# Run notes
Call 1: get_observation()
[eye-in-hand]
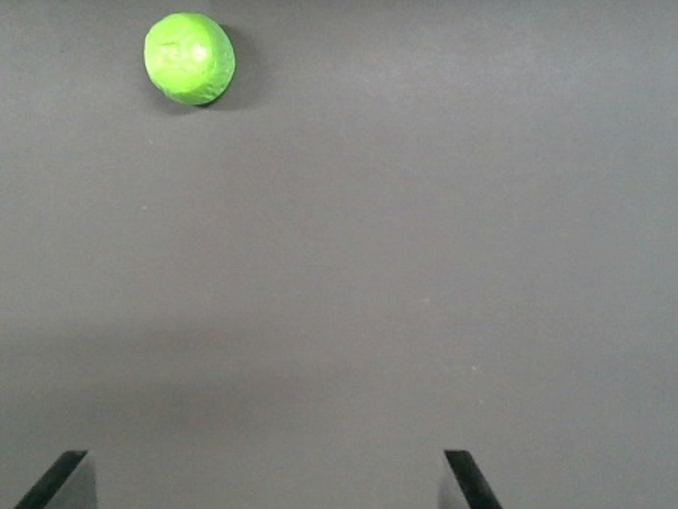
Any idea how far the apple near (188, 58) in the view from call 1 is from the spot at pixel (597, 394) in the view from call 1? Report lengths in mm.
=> About 513 mm.
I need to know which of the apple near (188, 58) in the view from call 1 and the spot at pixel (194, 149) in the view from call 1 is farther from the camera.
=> Farther: the spot at pixel (194, 149) in the view from call 1
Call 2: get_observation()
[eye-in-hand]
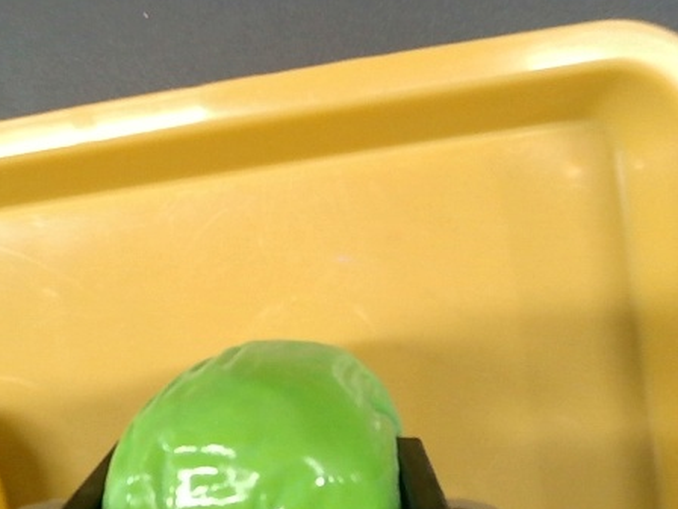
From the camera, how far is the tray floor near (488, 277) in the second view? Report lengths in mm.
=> Estimated at 207 mm.
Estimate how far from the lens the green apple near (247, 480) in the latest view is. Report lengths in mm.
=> Maybe 110 mm.
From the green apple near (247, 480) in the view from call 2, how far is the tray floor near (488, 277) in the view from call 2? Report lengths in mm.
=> Straight line: 124 mm.
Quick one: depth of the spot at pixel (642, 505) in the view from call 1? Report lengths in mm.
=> Around 643 mm.
